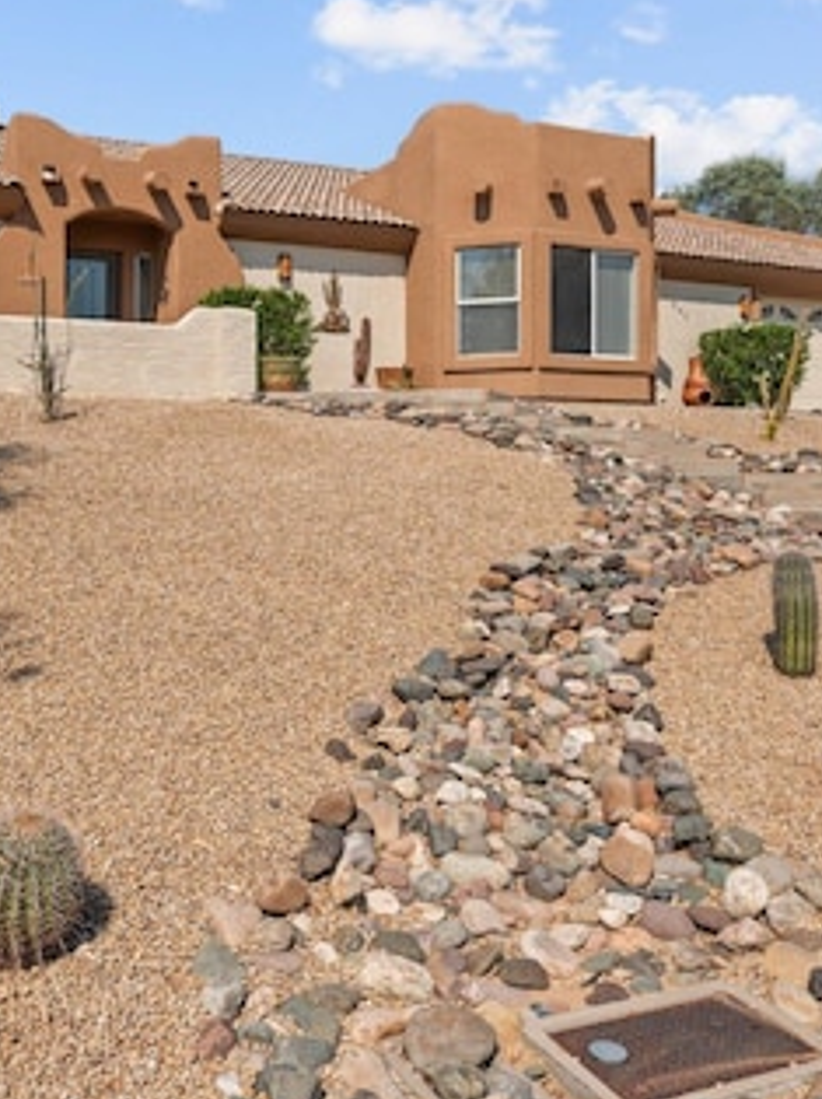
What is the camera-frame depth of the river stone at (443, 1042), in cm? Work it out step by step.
Edge pixels: (400, 1039), (498, 1039)
Actual size across the line of sight ≈ 36.2 cm
Size in pixels = 498 - 400 = 98 px
Focal length ≈ 1160 px
Distance from the camera = focal length * actual size / size in pixels = 1160 * 36.2 / 98 = 428.5 cm
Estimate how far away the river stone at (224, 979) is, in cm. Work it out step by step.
Edge pixels: (213, 938), (231, 1020)
Actual size across the line of sight ≈ 33.8 cm
Size in pixels = sqrt((231 - 213)^2 + (1020 - 938)^2) = 84 px
Distance from the camera = focal length * actual size / size in pixels = 1160 * 33.8 / 84 = 466.8 cm
